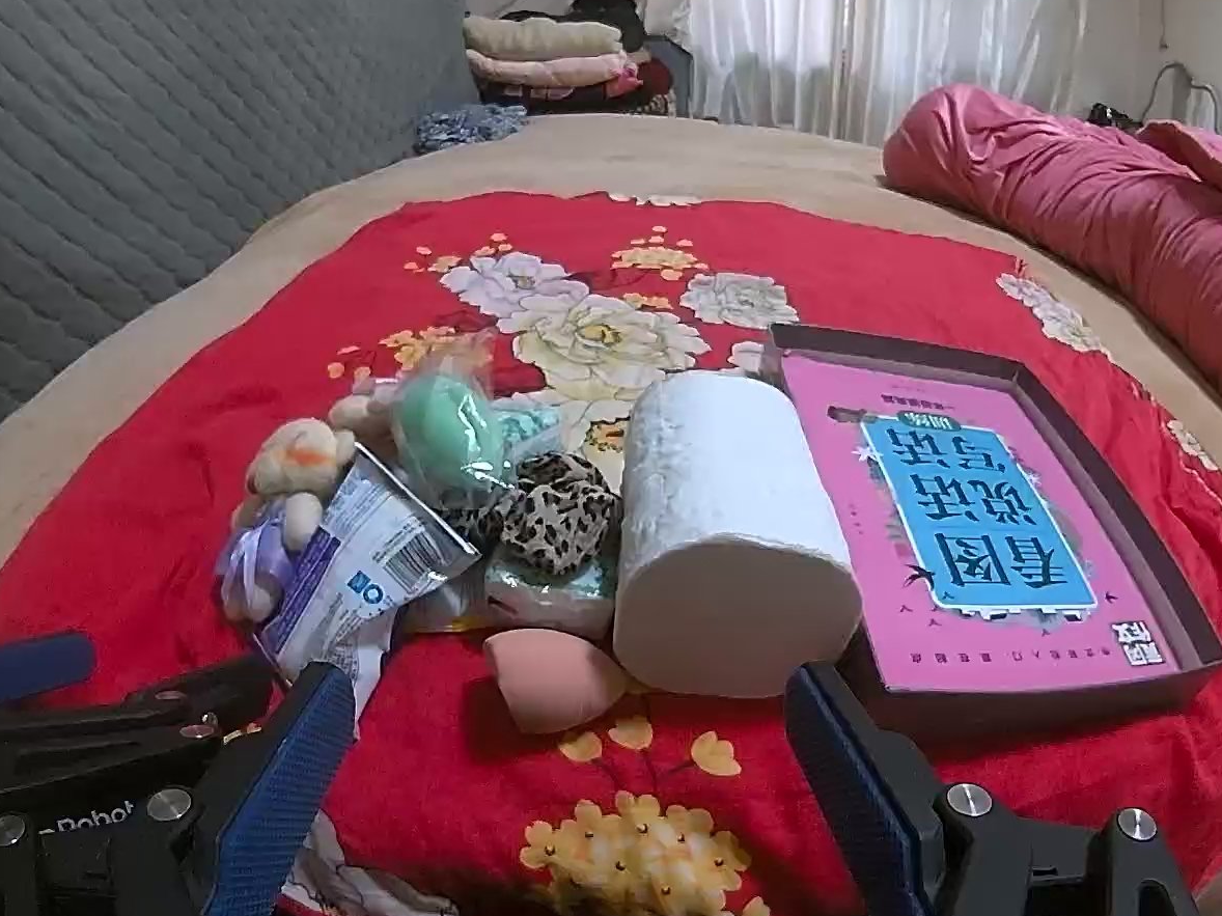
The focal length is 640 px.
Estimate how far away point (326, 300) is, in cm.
54.5
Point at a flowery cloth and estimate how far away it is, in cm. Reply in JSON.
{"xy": [668, 823], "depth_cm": 21.2}
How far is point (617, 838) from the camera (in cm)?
20.8
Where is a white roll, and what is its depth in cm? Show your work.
Pixel: (738, 589)
Opposite edges: (624, 528), (844, 541)
Apparent size = √((844 − 624)² + (541 − 528)²) = 220 px
Real size ≈ 8.0 cm
Depth = focal length × real size / apparent size = 640 × 8.0 / 220 = 23.3 cm
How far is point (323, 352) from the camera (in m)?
0.466
